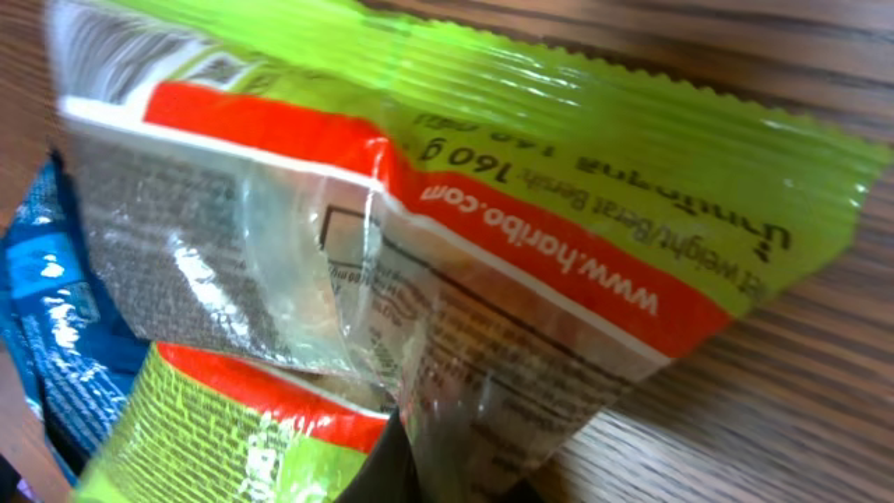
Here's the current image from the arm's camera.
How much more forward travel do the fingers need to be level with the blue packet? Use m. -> 0.059
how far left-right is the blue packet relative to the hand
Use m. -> 0.132 left
